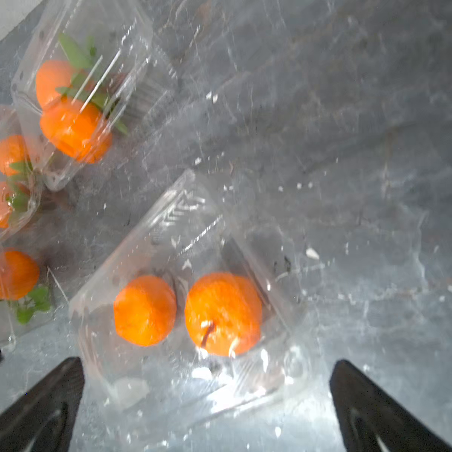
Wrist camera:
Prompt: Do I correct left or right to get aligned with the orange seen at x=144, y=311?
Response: Left, I think.

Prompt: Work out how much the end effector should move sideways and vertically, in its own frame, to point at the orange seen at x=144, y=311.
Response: The sideways and vertical offset from the gripper's axis to the orange seen at x=144, y=311 is 5.7 centimetres to the left and 6.6 centimetres down.

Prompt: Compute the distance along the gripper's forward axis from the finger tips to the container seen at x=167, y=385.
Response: Around 9.6 centimetres forward.

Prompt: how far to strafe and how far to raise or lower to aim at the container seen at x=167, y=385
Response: 4.4 centimetres to the left and 15.4 centimetres down to line up with the container seen at x=167, y=385.

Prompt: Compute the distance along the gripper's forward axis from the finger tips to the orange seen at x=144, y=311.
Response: 9.7 centimetres.

